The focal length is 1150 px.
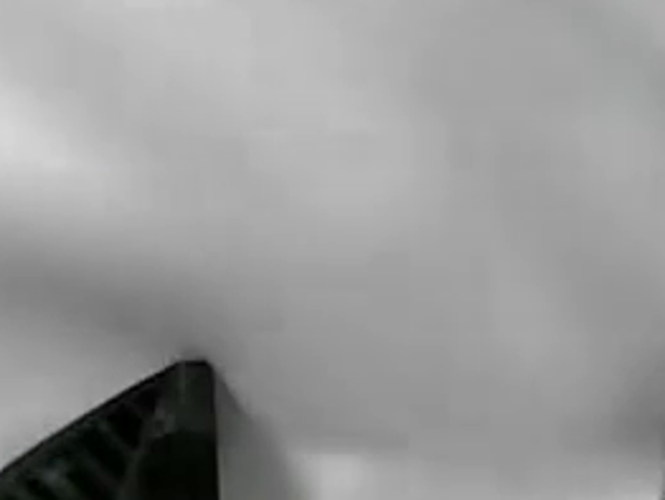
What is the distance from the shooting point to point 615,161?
0.141 m

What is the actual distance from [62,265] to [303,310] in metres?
0.031

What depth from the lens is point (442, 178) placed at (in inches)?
5.51

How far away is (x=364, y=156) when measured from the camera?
0.139m

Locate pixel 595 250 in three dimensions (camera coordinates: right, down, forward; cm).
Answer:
(3.2, 0.0, 14.2)

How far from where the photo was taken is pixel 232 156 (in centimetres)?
14.0

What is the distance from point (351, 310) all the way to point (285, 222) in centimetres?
1.4

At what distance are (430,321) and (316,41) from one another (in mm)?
37

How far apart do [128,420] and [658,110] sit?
7.2 cm

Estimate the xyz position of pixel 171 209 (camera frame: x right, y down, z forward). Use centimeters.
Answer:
(-2.0, -0.5, 14.1)

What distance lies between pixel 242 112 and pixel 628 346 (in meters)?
0.055

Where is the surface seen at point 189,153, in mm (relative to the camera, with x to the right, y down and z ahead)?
(-18, -12, 140)

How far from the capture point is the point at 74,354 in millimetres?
150

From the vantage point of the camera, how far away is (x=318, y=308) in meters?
0.144

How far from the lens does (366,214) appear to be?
0.140 metres

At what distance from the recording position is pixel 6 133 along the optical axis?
139 mm

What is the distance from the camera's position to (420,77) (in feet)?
0.453
